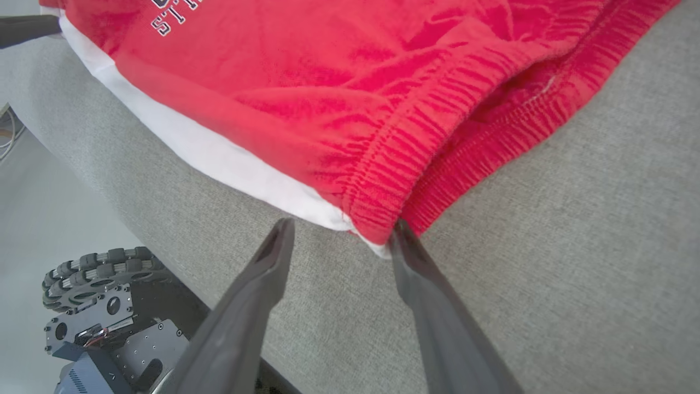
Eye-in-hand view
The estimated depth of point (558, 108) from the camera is 103 millimeters.
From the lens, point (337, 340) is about 126 millimeters away.
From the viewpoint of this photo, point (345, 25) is 131 millimeters away.
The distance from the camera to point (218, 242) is 144 millimeters.
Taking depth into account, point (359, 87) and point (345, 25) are 38 millimeters apart.
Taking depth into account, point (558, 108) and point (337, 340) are 136 millimeters apart.
